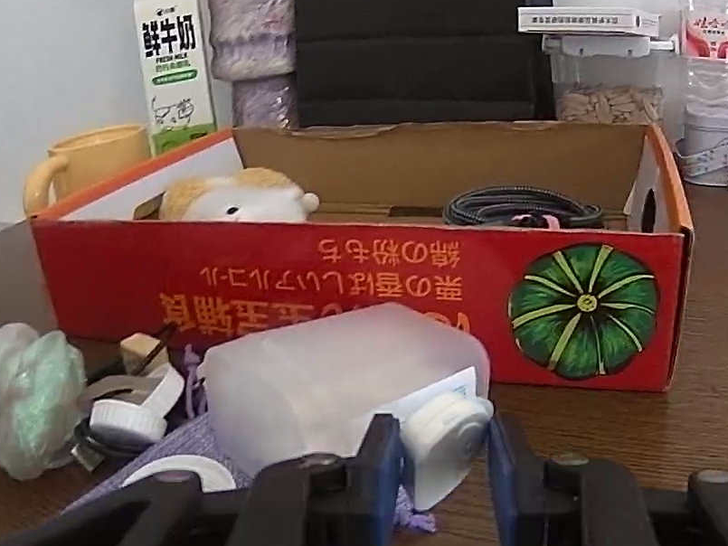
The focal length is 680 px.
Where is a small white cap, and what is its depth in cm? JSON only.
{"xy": [444, 432], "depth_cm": 13.2}
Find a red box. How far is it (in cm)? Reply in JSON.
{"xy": [560, 305], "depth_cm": 25.8}
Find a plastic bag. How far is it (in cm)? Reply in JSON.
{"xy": [23, 428], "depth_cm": 21.5}
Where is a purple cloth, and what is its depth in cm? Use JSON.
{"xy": [193, 437], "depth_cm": 22.8}
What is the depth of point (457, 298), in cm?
26.7
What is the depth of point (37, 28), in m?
0.931
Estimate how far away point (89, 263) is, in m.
0.308
